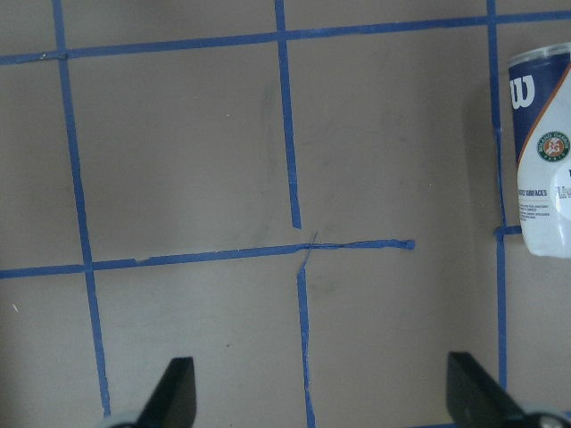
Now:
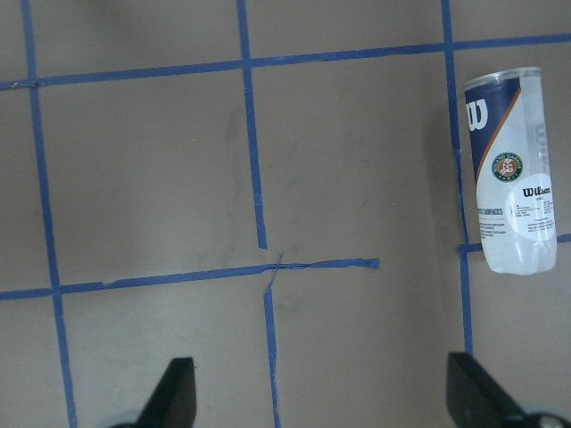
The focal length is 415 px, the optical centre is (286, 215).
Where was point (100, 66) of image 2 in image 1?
[132, 38]
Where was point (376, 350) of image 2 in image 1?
[408, 331]
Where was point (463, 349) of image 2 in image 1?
[496, 331]
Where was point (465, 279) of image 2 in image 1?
[500, 261]
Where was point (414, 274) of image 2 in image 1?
[449, 255]
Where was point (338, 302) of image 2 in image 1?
[371, 283]
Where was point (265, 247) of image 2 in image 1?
[299, 226]
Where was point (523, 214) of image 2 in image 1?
[568, 195]
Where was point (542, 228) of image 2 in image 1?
out of view
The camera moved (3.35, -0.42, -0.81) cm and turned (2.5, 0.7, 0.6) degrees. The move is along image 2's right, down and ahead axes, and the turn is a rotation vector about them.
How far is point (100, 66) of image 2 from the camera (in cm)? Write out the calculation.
In image 1: (132, 38)
Lens distortion: small
With the camera's turn undone = (132, 38) rotated by (-2.5, -0.7, -0.6) degrees = (127, 60)
Disparity in x = 127 - 100 = 27 px
Pixels from centre = 127 - 286 = -159 px
Depth = (focal length * move right - pixels from centre * move ahead) / disparity = (415 * 3.35 - (-159) * (-0.81)) / 27 = (1390.25 - 128.79) / 27 = 1261.46 / 27 = 46.7 cm
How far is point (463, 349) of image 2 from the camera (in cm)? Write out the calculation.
In image 1: (496, 331)
Lens distortion: small
With the camera's turn undone = (496, 331) rotated by (-2.5, -0.7, -0.6) degrees = (494, 348)
Disparity in x = 494 - 463 = 31 px
Pixels from centre = 494 - 286 = 208 px
Depth = (focal length * move right - pixels from centre * move ahead) / disparity = (415 * 3.35 - 208 * (-0.81)) / 31 = (1390.25 - (-168.48)) / 31 = 1558.73 / 31 = 50.3 cm
